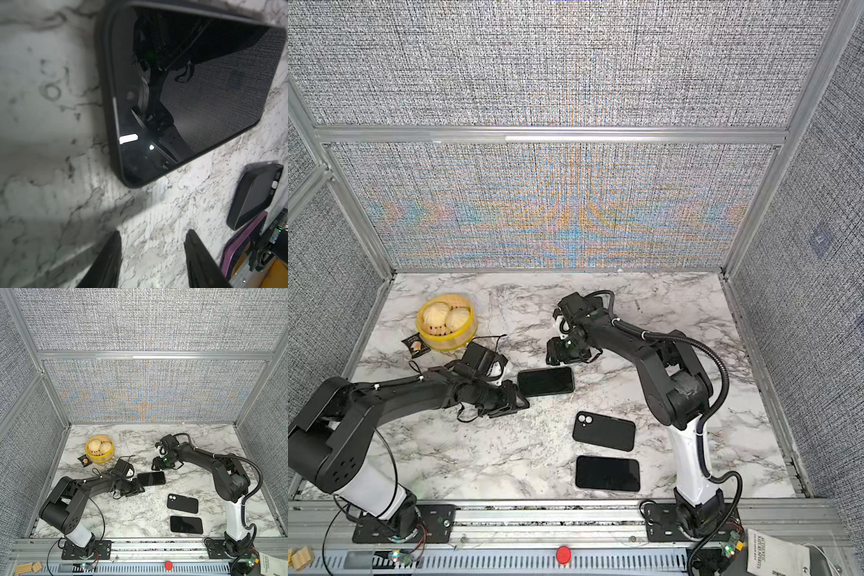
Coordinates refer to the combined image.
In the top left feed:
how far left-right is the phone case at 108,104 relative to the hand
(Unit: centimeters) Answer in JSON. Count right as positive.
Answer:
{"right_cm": -1.7}
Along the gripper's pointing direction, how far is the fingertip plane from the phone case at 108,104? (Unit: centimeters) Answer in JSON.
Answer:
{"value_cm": 0.8}
